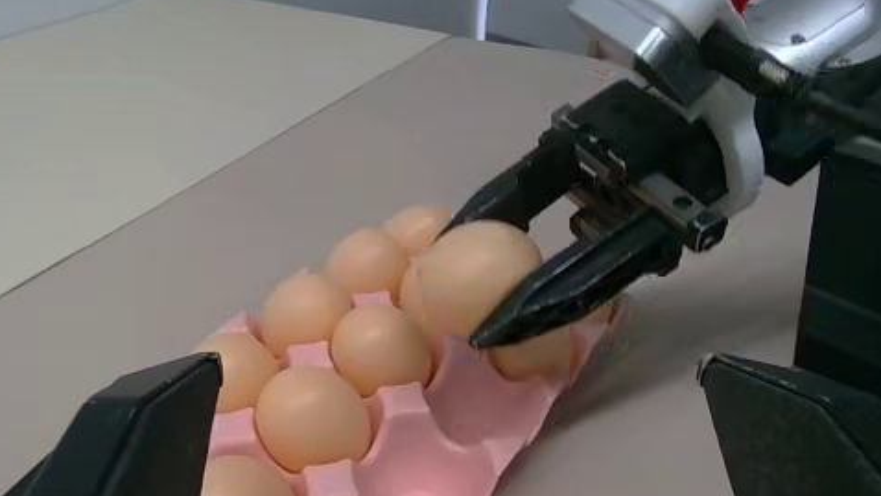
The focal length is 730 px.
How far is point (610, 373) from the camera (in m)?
0.33
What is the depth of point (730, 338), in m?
0.36
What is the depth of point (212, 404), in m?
0.10
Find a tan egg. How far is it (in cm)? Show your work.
Location: (378, 345)
Opposite edges: (332, 358), (426, 339)
Span in the image = sqrt((426 - 332)^2 + (358 - 339)^2) = 96 px
Real span: about 3.8 cm
Depth = focal length * real span / span in the image = 730 * 3.8 / 96 = 28.9 cm
